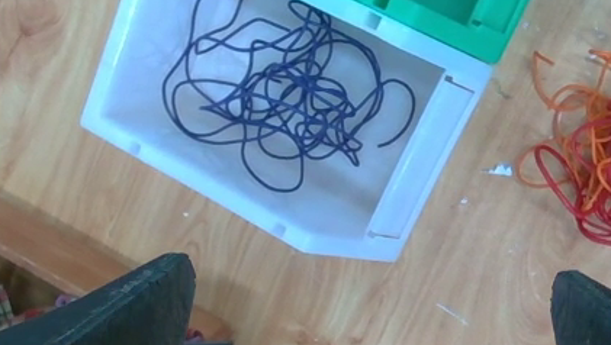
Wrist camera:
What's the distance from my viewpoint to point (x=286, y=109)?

Somewhere near 15 inches.

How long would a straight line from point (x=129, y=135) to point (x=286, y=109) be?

Best guess: 4 inches.

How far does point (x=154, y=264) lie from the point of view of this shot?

About 5 inches from the camera.

